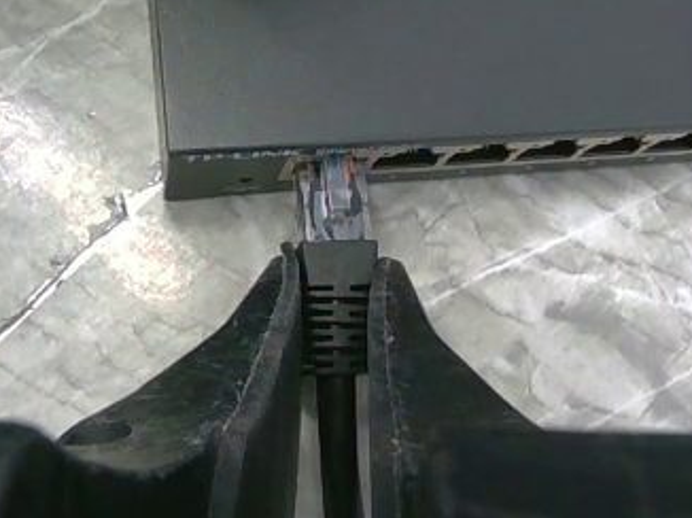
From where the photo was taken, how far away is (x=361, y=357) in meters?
0.143

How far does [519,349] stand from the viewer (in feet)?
0.536

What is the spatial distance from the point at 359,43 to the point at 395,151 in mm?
20

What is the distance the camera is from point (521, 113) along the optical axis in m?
0.146

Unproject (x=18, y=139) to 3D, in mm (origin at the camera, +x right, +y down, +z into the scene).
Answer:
(-59, -22, 150)

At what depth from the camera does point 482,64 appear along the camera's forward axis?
14.6 centimetres

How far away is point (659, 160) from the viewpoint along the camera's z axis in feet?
0.586

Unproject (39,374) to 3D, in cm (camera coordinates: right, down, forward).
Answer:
(-5.1, 1.9, 14.3)

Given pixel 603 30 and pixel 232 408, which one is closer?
pixel 232 408

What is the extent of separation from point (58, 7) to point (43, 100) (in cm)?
1.9

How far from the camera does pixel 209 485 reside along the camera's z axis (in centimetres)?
6.4

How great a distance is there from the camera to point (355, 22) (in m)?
0.142

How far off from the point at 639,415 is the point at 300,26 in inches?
3.92

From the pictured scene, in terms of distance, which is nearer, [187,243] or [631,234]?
[187,243]

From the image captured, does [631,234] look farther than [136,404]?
Yes

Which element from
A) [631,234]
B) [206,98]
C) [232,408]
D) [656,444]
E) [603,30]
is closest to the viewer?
[656,444]

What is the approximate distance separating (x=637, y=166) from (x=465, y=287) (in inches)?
1.96

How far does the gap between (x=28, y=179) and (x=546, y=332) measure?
101 mm

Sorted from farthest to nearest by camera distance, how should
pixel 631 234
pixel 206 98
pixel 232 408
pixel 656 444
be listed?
1. pixel 631 234
2. pixel 206 98
3. pixel 232 408
4. pixel 656 444

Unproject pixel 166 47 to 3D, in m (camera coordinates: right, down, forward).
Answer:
(-0.029, -0.034, 0.133)

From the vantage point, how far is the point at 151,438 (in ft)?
0.246

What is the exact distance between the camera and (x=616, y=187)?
0.579ft
